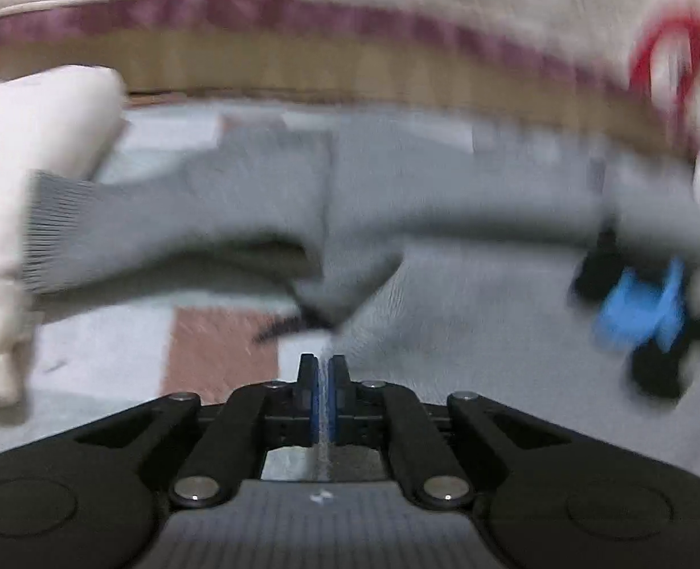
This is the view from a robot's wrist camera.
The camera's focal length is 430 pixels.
Input: Compare the depth of point (x=144, y=387) and the grey knit sweater at pixel (x=474, y=233). Which is farther? Format: JSON
Output: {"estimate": "grey knit sweater at pixel (x=474, y=233)"}
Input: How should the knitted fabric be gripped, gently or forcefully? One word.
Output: Gently
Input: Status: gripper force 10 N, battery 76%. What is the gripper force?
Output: 10 N
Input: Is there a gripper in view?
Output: Yes, a black gripper is visible at the bottom of the photo.
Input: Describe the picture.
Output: A black gripper points at a grey knitted garment lying on a pastel checked surface, with something white on the left and a blurry blue and black design on the right.
Input: Estimate the distance from the camera to point (x=301, y=403). (in metres) Format: JSON
Output: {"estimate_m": 0.107}
